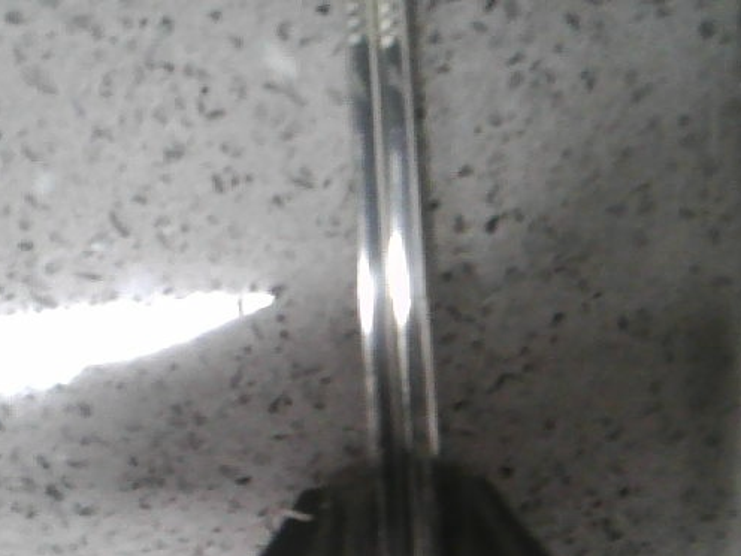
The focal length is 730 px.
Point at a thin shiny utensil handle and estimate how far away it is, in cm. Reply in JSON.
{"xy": [392, 268], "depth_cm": 11.3}
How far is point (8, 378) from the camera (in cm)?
11.6
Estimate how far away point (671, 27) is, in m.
0.105
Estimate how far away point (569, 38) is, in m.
0.105
